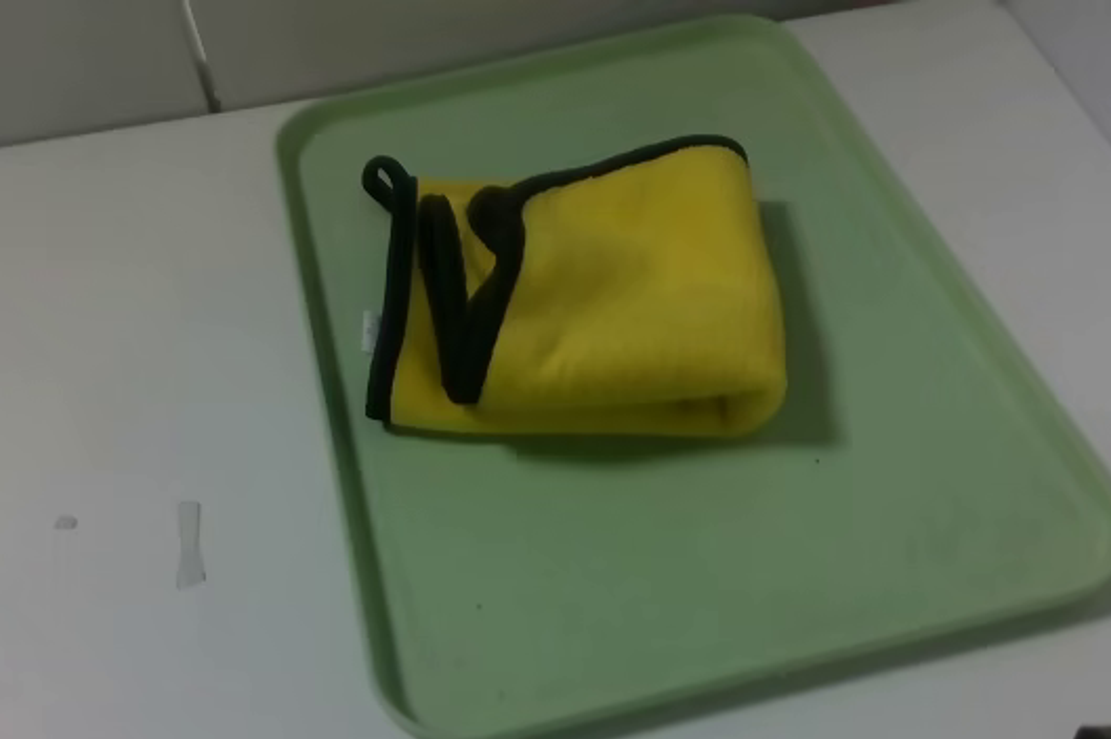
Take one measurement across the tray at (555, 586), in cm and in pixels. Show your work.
Physical span ≈ 27.5 cm
Edge pixels: (334, 444), (982, 300)
Span in pixels = sqrt((982 - 334)^2 + (444 - 300)^2) = 664 px
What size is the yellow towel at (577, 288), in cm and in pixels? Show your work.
Physical span ≈ 15.2 cm
Edge pixels: (387, 292), (775, 285)
Span in pixels = sqrt((775 - 387)^2 + (292 - 285)^2) = 388 px
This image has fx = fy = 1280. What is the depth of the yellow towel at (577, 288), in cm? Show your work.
Depth = focal length * physical span / span in pixels = 1280 * 15.2 / 388 = 50.1 cm
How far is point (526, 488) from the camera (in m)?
0.493
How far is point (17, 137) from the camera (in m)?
0.658
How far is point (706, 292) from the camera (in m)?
0.489
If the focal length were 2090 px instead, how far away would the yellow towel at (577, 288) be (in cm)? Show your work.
Depth = focal length * physical span / span in pixels = 2090 * 15.2 / 388 = 81.9 cm
